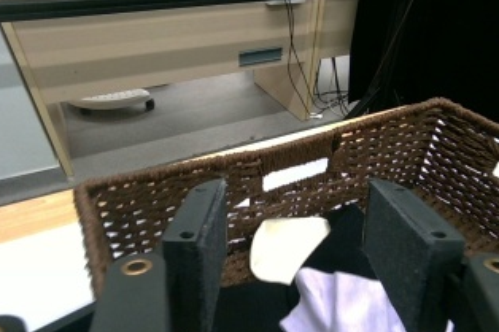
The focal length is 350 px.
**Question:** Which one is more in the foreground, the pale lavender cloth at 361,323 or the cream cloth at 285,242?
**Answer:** The pale lavender cloth

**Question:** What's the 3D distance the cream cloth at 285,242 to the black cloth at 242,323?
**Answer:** Approx. 8.9 cm

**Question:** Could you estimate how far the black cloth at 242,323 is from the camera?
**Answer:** Approx. 28.3 cm

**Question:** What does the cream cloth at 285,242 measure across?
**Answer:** Approx. 5.4 cm

